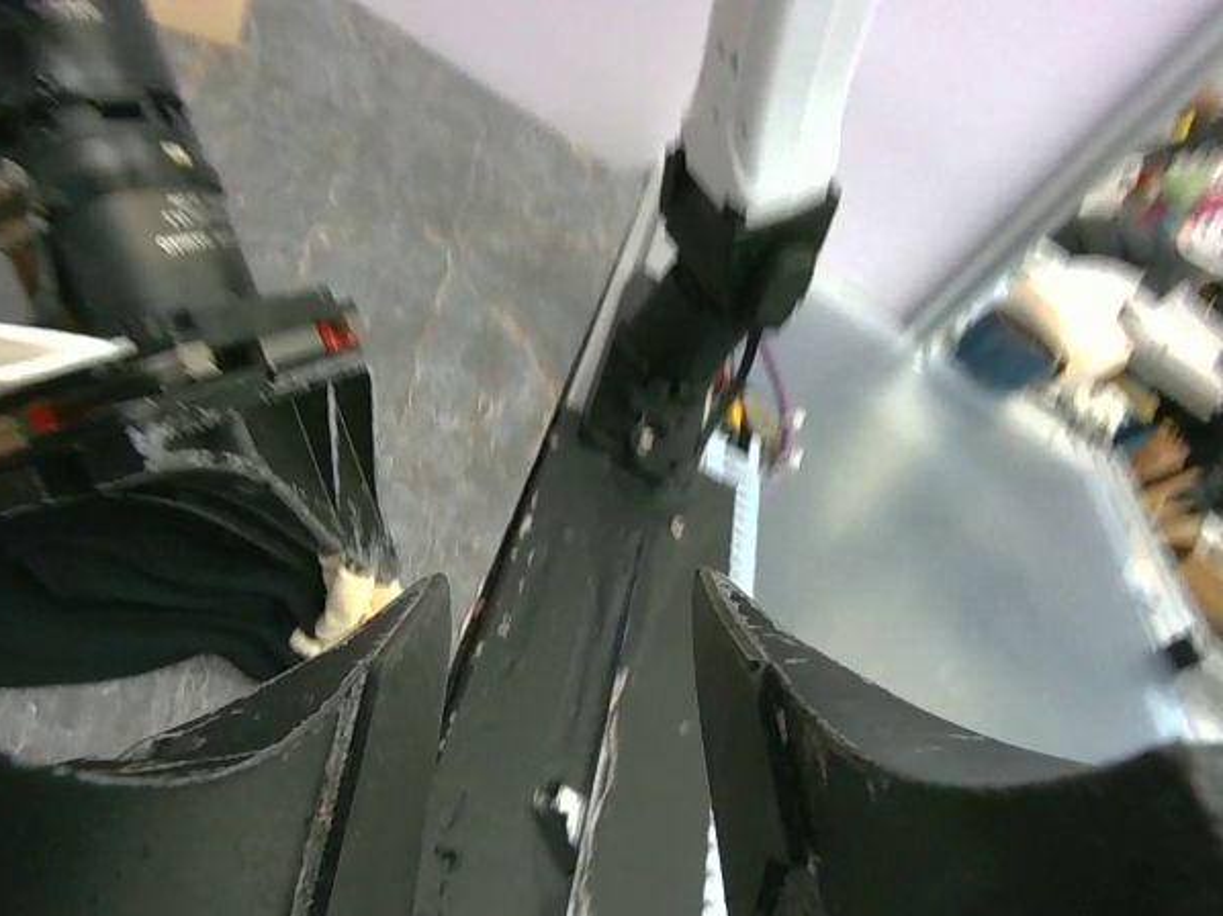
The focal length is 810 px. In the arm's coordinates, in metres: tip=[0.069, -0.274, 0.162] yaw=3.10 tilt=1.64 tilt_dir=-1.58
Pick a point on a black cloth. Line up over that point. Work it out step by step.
Black cloth: at (103, 587)
Going straight down, the gripper lands at: (349, 860)
Error right in the picture: about -0.093 m
Error up in the picture: about 0.056 m
Picture right, in the arm's axes = (cos(yaw), sin(yaw)) = (cos(3.10), sin(3.10)) = (-0.999, 0.042)
Picture up, in the arm's axes = (-sin(yaw), cos(yaw)) = (-0.042, -0.999)
Move = error right * picture right + error up * picture up = -0.093 * (-0.999, 0.042) + 0.056 * (-0.042, -0.999) = (0.091, -0.060) m
New position = tip + move = (0.069, -0.274) + (0.091, -0.060) = (0.160, -0.334) m
Distance to move = sqrt(0.091^2 + (-0.060)^2) = 0.109 m
Lined up before moving (within 0.02 m)? 0.109 >= 0.02, so no
